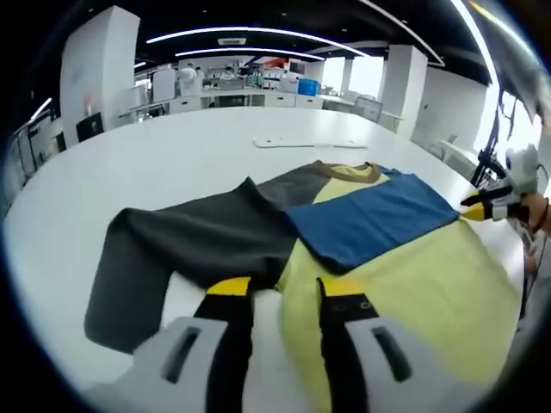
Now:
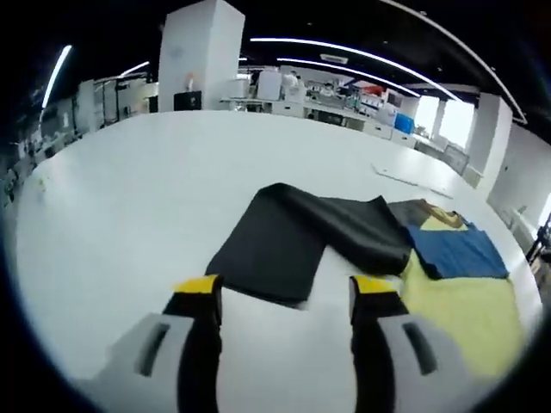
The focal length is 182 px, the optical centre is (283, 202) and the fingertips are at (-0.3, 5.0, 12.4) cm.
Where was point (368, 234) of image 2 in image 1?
[224, 242]
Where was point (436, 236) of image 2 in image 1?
[340, 203]
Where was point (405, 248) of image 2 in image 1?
[282, 243]
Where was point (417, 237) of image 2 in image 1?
[304, 220]
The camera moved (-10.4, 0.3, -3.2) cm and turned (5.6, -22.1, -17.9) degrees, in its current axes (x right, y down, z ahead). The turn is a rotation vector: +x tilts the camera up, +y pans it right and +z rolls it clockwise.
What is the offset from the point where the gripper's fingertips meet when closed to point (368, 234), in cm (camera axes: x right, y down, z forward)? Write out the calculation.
Match in image 1: (224, 242)
Lens distortion: too large to triangulate
Depth ≈ 19.2 cm
Right of the camera ≈ 9.9 cm
Down from the camera ≈ 3.7 cm
From the fingertips = (right, down, depth) - fingertips = (9.9, 3.7, 19.2) - (-0.3, 5.0, 12.4) = (10.2, -1.3, 6.8) cm
Between the fingers? no
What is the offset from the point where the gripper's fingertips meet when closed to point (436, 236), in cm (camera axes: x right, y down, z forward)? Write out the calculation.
Match in image 1: (340, 203)
Lens distortion: too large to triangulate
Depth ≈ 20.5 cm
Right of the camera ≈ 23.7 cm
Down from the camera ≈ 5.3 cm
From the fingertips = (right, down, depth) - fingertips = (23.7, 5.3, 20.5) - (-0.3, 5.0, 12.4) = (24.0, 0.3, 8.1) cm
Between the fingers? no
